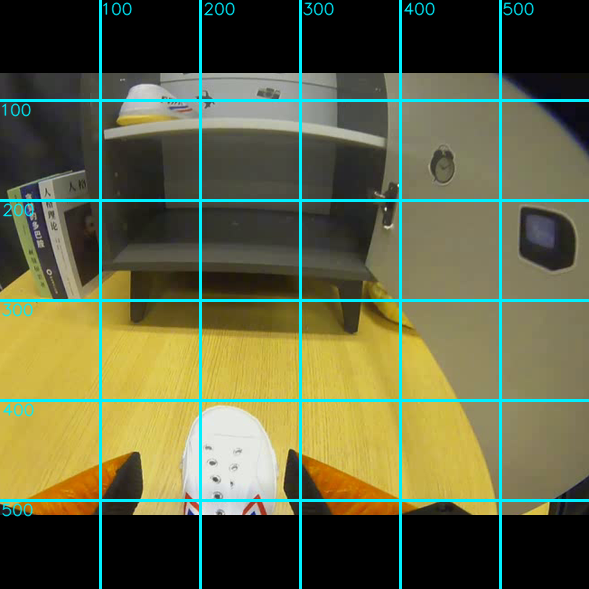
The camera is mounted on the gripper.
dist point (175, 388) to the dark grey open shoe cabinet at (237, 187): 48.0 cm
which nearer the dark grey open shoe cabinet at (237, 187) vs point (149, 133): point (149, 133)
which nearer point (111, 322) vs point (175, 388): point (175, 388)
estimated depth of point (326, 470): 11.7 cm
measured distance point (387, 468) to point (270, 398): 15.6 cm
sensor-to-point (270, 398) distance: 30.2 cm
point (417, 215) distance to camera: 26.1 cm
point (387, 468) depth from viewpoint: 23.7 cm
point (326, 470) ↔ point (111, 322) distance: 39.7 cm
